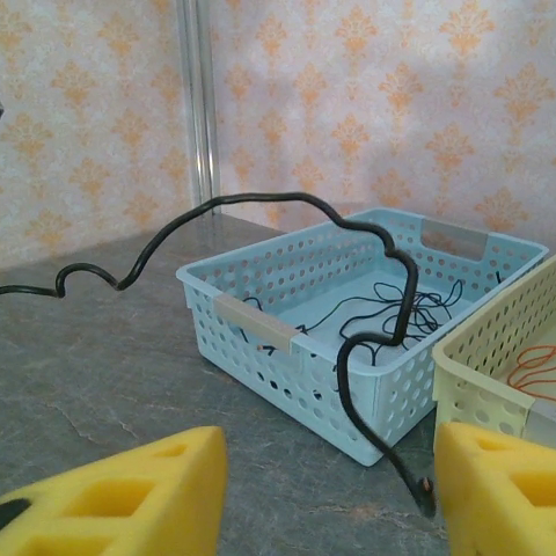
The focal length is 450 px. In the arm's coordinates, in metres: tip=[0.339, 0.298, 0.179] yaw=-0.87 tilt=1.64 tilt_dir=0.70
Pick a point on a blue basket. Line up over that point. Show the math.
Blue basket: at (301, 272)
Where the gripper would land: below the image
Gap right in the image ~ -0.022 m
Gap up in the image ~ 0.371 m
Image right, in the arm's axes = (cos(yaw), sin(yaw)) = (cos(-0.87), sin(-0.87)) = (0.645, -0.764)
Image up, in the arm's axes = (-sin(yaw), cos(yaw)) = (0.764, 0.645)
Move = gap right * image right + gap up * image up = -0.022 * (0.645, -0.764) + 0.371 * (0.764, 0.645) = (0.269, 0.256) m
Goal = tip + move = (0.339, 0.298) + (0.269, 0.256) = (0.608, 0.554) m
Length of the move = sqrt(0.269**2 + 0.256**2) = 0.371 m
Lined up to begin with (within 0.02 m)? 0.371 >= 0.02, so no
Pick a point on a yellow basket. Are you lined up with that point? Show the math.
Yellow basket: at (543, 307)
Where the gripper would land: below the image
Gap right in the image ~ 0.208 m
Gap up in the image ~ 0.305 m
Image right, in the arm's axes = (cos(yaw), sin(yaw)) = (cos(-0.87), sin(-0.87)) = (0.645, -0.764)
Image up, in the arm's axes = (-sin(yaw), cos(yaw)) = (0.764, 0.645)
Move = gap right * image right + gap up * image up = 0.208 * (0.645, -0.764) + 0.305 * (0.764, 0.645) = (0.367, 0.038) m
Goal = tip + move = (0.339, 0.298) + (0.367, 0.038) = (0.706, 0.336) m
Length of the move = sqrt(0.367**2 + 0.038**2) = 0.369 m
Lined up (within 0.02 m)? 0.369 >= 0.02, so no
